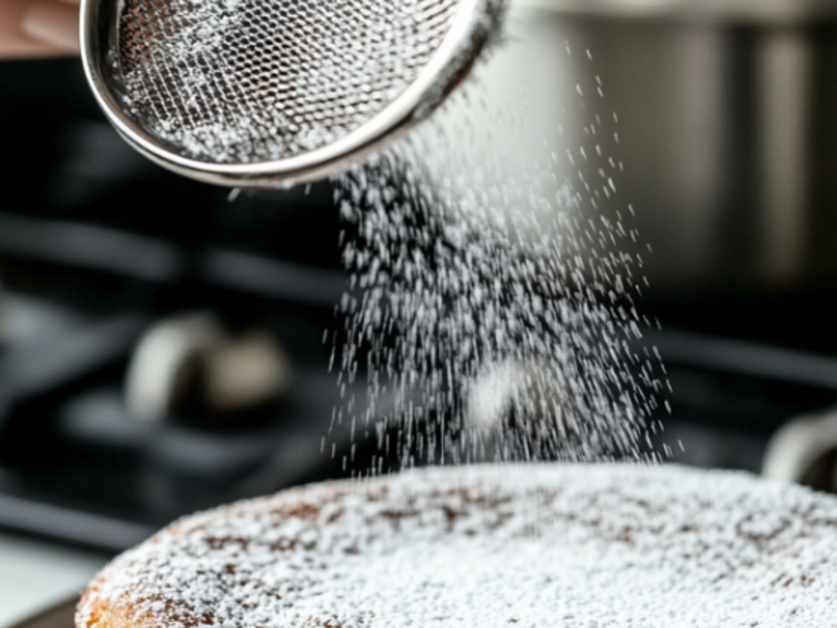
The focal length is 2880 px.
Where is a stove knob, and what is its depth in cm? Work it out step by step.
Location: (203, 368)
Opposite edges: (125, 373), (287, 364)
Span in pixels = sqrt((287 - 125)^2 + (373 - 364)^2) = 162 px
True span: about 4.4 cm
Distance = focal length * true span / span in pixels = 2880 * 4.4 / 162 = 78.2 cm
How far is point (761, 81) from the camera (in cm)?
73.3
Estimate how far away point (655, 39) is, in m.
0.725
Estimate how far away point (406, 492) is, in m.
0.617
